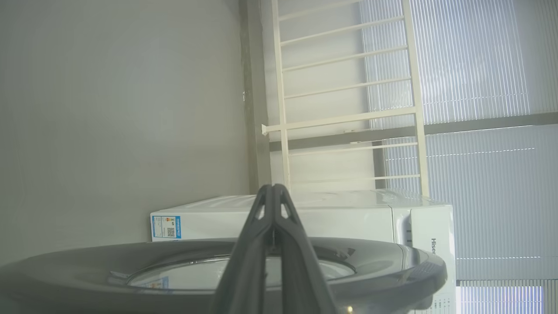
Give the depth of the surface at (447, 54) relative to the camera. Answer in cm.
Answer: 100.7 cm
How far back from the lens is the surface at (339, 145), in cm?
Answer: 117.9 cm
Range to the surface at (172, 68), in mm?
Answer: 733 mm
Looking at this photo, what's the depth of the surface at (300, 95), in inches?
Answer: 47.3 in
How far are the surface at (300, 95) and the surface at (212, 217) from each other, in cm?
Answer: 86.9 cm
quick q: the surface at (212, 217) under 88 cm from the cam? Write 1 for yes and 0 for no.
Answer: 1
